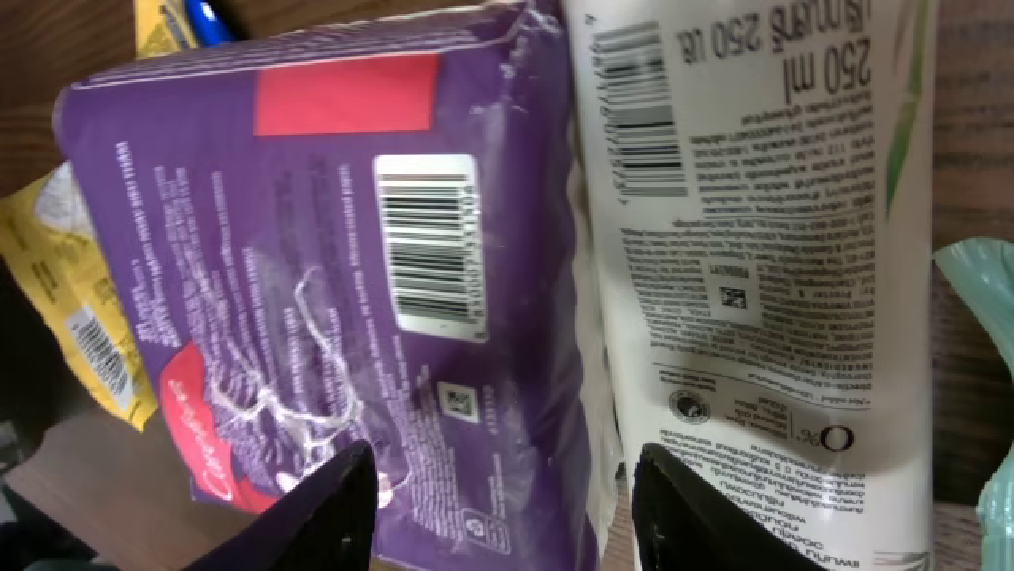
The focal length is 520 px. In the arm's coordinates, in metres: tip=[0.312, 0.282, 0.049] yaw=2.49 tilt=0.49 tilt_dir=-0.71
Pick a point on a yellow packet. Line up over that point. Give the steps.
Yellow packet: pixel (51, 251)
Where the gripper would land: (507, 463)
Error right in the image ≈ -0.224 m
Error up in the image ≈ -0.002 m
Image right, in the arm's axes = (cos(yaw), sin(yaw)) = (cos(2.49), sin(2.49)) = (-0.795, 0.606)
Image up, in the arm's axes = (-sin(yaw), cos(yaw)) = (-0.606, -0.795)
Move = error right × image right + error up × image up = -0.224 × (-0.795, 0.606) + (-0.002) × (-0.606, -0.795) = (0.179, -0.134) m
Target = tip + move = (0.312, 0.282) + (0.179, -0.134) = (0.491, 0.148) m
Distance to move = √(0.179² + (-0.134)²) = 0.224 m
Lined up before moving (within 0.02 m)? 0.224 ≥ 0.02, so no
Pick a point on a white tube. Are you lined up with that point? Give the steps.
White tube: pixel (754, 100)
Where the gripper would land: (507, 463)
Error right in the image ≈ 0.030 m
Error up in the image ≈ 0.064 m
Image right, in the arm's axes = (cos(yaw), sin(yaw)) = (cos(2.49), sin(2.49)) = (-0.795, 0.606)
Image up, in the arm's axes = (-sin(yaw), cos(yaw)) = (-0.606, -0.795)
Move = error right × image right + error up × image up = 0.030 × (-0.795, 0.606) + 0.064 × (-0.606, -0.795) = (-0.063, -0.033) m
Target = tip + move = (0.312, 0.282) + (-0.063, -0.033) = (0.249, 0.249) m
Distance to move = √((-0.063)² + (-0.033)²) = 0.071 m
Lined up (within 0.02 m)? 0.071 ≥ 0.02, so no
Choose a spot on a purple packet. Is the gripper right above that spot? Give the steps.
Purple packet: pixel (328, 175)
Where the gripper would land: (507, 463)
Error right in the image ≈ -0.036 m
Error up in the image ≈ 0.051 m
Image right, in the arm's axes = (cos(yaw), sin(yaw)) = (cos(2.49), sin(2.49)) = (-0.795, 0.606)
Image up, in the arm's axes = (-sin(yaw), cos(yaw)) = (-0.606, -0.795)
Move = error right × image right + error up × image up = -0.036 × (-0.795, 0.606) + 0.051 × (-0.606, -0.795) = (-0.002, -0.062) m
Target = tip + move = (0.312, 0.282) + (-0.002, -0.062) = (0.310, 0.220) m
Distance to move = √((-0.002)² + (-0.062)²) = 0.062 m
Lined up (within 0.02 m)? 0.062 ≥ 0.02, so no
